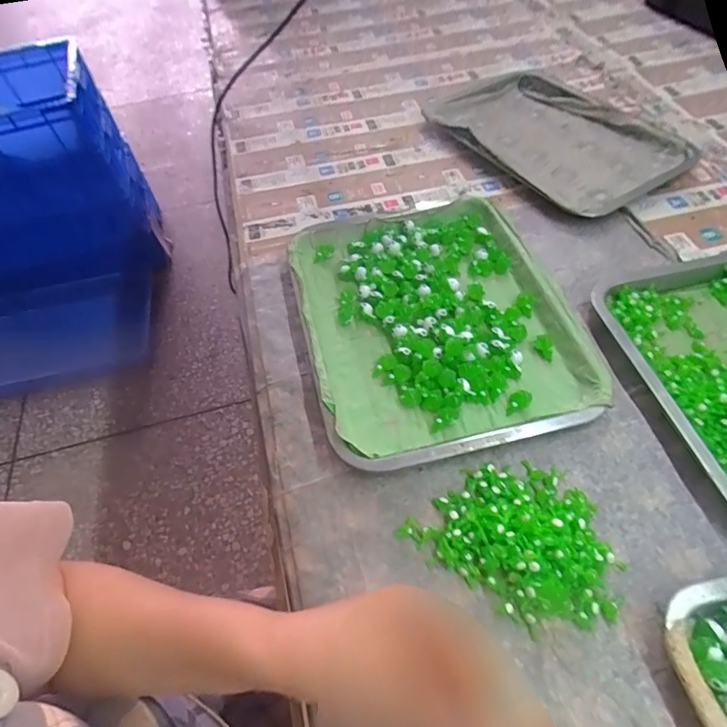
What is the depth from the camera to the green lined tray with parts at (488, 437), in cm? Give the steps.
Edges: (323, 425), (607, 363)
Actual size parallel to the image plane: about 28.4 cm
Size in pixels = sqrt((607 - 323)^2 + (425 - 363)^2) = 291 px
Focal length: about 480 px
Distance = focal length * actual size / size in pixels = 480 * 28.4 / 291 = 46.8 cm
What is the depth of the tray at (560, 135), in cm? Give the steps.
Edges: (424, 109), (699, 156)
Actual size parallel to the image plane: about 36.7 cm
Size in pixels = sqrt((699 - 424)^2 + (156 - 109)^2) = 279 px
Distance = focal length * actual size / size in pixels = 480 * 36.7 / 279 = 63.1 cm
